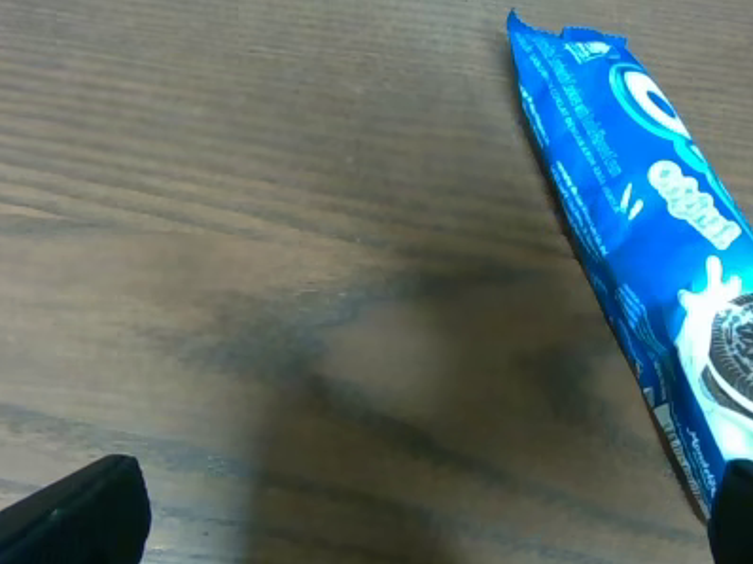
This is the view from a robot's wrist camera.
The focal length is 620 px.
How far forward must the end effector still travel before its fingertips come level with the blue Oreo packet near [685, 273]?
The blue Oreo packet near [685, 273]: 81 millimeters.
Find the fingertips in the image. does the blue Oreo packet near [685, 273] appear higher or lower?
The blue Oreo packet near [685, 273] is higher in the image.
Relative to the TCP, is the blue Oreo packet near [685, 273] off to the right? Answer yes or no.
Yes.
